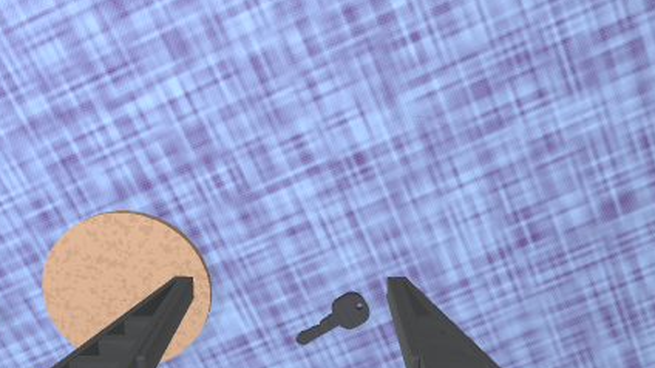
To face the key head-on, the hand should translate 2 centimeters to the right and 8 centimeters down.
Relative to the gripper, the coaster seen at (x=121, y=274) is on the left.
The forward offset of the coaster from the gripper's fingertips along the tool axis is 10 centimeters.
